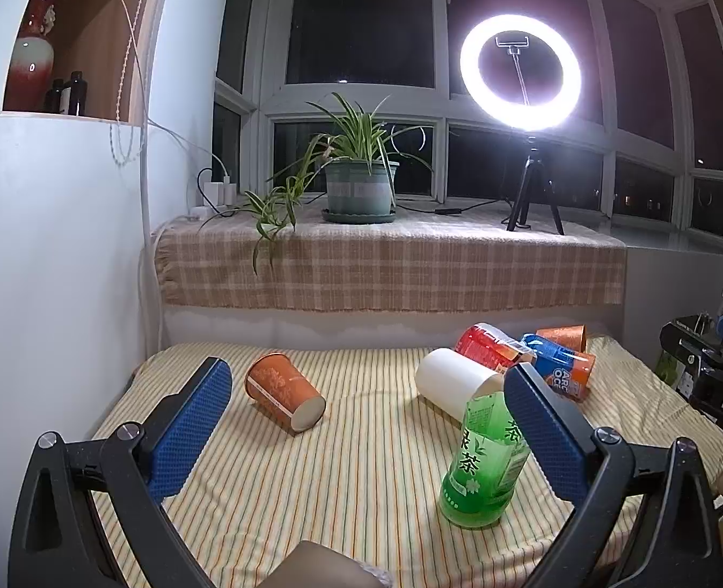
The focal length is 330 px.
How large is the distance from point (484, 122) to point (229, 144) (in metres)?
0.980

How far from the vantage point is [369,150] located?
22.03 inches

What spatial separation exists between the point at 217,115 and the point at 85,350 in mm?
811

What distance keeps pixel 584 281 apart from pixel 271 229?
0.589m

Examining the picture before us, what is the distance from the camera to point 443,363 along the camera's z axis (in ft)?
1.278

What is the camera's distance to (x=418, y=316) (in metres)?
0.563

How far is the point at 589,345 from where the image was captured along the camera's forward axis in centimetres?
51.0

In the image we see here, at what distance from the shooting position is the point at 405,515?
0.827 ft

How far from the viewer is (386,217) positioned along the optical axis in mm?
599

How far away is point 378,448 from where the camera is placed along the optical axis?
0.339m

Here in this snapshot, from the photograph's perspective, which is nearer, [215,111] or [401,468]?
[401,468]

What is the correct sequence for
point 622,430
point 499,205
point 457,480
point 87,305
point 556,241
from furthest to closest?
1. point 499,205
2. point 556,241
3. point 87,305
4. point 622,430
5. point 457,480

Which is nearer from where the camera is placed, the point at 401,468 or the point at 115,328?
the point at 401,468

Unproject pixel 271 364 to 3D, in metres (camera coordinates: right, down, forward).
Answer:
(-0.107, 0.085, 0.380)

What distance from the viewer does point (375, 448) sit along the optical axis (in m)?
0.339

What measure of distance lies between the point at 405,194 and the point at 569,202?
0.798 metres

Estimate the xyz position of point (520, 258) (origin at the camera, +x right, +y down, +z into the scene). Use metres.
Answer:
(0.278, -0.059, 0.529)

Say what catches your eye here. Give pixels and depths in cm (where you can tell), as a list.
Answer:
- ring light (522, 72)
- green tea bottle (484, 467): 20.9 cm
- potted plant (361, 182): 57.6 cm
- orange paper cup (284, 393): 35.0 cm
- checked-cloth sill (391, 268): 53.1 cm
- striped tablecloth (353, 467): 31.2 cm
